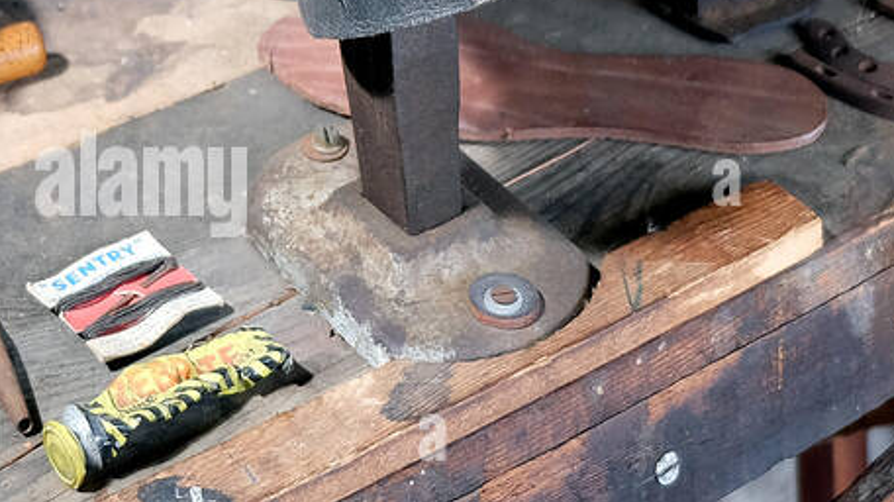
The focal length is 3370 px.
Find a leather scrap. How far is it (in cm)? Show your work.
Pixel: (583, 95)
Edges: (257, 50), (822, 116)
Size in pixels = √((822 − 257)² + (116 − 50)²) = 569 px
Actual size ≈ 26.1 cm
Distance = focal length × actual size / size in pixels = 3370 × 26.1 / 569 = 154.6 cm
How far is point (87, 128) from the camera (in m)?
1.60
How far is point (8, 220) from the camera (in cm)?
154.3
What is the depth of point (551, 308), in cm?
143.6
